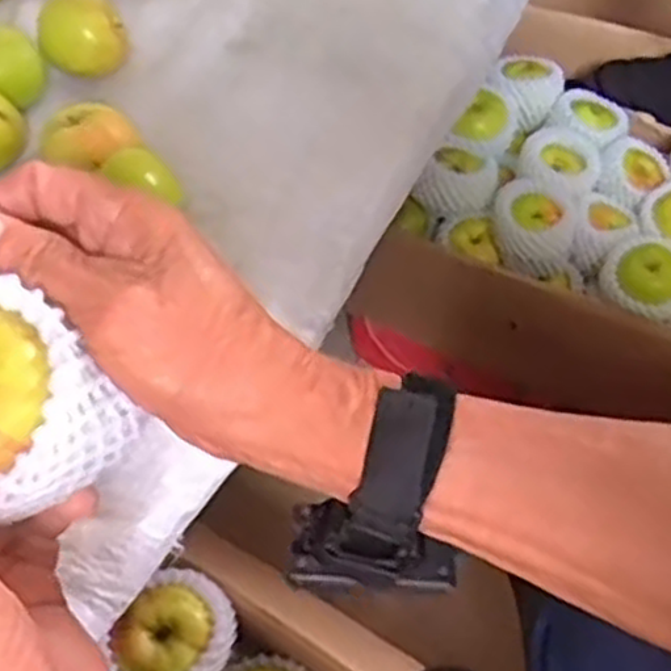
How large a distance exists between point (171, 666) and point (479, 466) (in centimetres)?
35.4

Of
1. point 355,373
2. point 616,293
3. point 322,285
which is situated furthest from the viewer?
point 616,293

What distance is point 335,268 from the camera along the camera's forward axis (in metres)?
0.605

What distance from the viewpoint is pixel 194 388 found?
33.3 cm

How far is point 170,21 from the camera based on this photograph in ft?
2.496

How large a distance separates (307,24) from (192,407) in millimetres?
514

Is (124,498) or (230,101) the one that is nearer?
(124,498)

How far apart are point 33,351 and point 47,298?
2.1 cm

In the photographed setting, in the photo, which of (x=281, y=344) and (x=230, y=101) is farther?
(x=230, y=101)

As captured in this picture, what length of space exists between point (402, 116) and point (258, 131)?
0.349 feet

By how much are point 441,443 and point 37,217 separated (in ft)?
0.570

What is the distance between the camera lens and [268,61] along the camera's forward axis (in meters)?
0.734

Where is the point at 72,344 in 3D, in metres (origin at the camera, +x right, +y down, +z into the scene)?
(-0.086, 0.003, 0.324)

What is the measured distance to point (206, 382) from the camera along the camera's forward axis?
1.092ft

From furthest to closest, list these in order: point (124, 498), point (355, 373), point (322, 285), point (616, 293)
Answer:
point (616, 293) → point (322, 285) → point (124, 498) → point (355, 373)

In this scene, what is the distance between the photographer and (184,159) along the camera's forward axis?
674 mm

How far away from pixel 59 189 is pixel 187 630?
35.9cm

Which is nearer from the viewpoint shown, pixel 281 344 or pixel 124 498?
pixel 281 344

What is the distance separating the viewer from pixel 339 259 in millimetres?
608

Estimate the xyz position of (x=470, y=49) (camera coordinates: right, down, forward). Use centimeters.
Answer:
(10.9, -22.9, 72.0)

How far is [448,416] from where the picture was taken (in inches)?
13.37

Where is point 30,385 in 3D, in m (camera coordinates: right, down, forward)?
(-0.098, 0.016, 0.320)

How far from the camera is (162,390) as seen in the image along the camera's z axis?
0.332m
